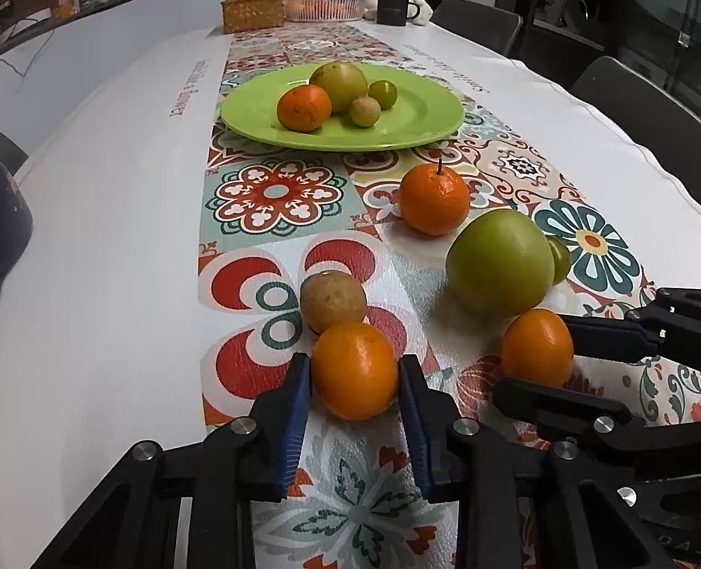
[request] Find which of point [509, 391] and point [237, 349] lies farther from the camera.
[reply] Point [237, 349]
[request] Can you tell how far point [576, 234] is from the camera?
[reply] ~196 mm
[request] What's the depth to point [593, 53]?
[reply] ~1523 mm
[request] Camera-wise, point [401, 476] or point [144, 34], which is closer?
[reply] Point [401, 476]
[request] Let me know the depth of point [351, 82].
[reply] ~240 mm
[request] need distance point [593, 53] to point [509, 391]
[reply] ~2805 mm
